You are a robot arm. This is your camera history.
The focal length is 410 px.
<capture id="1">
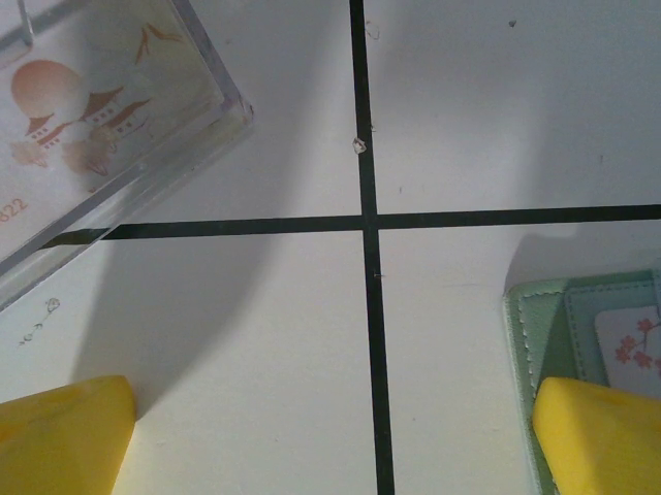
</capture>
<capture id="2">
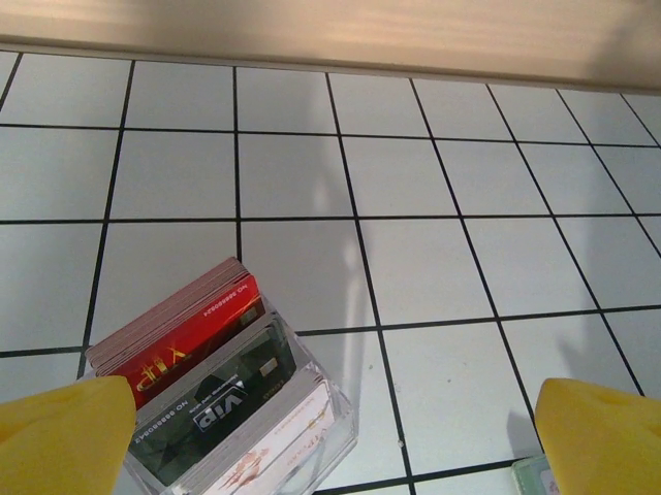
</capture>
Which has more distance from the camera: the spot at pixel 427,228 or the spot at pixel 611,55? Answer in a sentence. The spot at pixel 611,55 is further away.
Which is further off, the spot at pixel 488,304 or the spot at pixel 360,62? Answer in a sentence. I think the spot at pixel 360,62.
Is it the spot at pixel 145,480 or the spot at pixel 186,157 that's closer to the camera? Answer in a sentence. The spot at pixel 145,480 is closer to the camera.
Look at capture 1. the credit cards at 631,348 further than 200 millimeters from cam No.
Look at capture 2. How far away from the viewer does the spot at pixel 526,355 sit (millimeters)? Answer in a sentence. It's 313 millimeters away.
